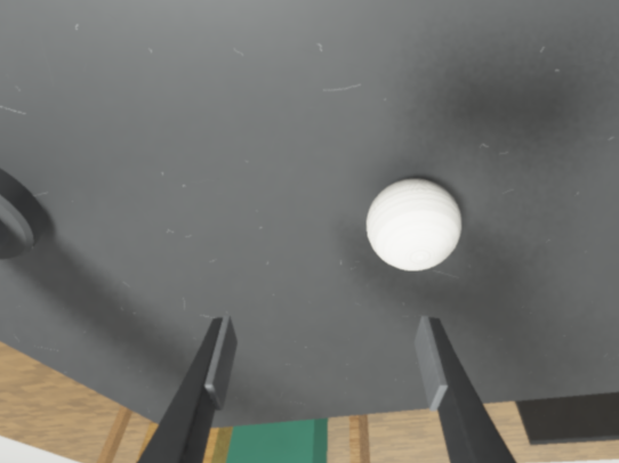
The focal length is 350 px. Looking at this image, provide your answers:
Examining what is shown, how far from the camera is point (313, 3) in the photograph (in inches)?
6.49

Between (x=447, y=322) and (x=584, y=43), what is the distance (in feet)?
0.81

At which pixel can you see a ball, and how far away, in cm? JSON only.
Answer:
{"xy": [413, 224], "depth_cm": 18.7}

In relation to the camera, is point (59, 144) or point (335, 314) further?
point (335, 314)

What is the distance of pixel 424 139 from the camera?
0.21m

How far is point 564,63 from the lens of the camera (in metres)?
0.17

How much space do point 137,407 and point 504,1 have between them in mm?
640

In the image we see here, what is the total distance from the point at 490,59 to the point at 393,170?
7.7cm

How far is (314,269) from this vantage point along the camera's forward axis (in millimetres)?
292

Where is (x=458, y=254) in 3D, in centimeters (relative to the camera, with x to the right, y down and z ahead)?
(11.8, 1.9, 27.0)

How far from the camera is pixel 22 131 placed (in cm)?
22.1

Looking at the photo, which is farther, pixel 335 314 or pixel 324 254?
pixel 335 314

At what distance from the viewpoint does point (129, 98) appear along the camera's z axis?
20.2 centimetres

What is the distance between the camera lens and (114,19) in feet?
0.58

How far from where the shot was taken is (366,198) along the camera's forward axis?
0.24m

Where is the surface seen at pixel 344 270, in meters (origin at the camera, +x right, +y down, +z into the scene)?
(0.030, 0.034, 0.291)

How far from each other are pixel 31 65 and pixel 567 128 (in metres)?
0.30
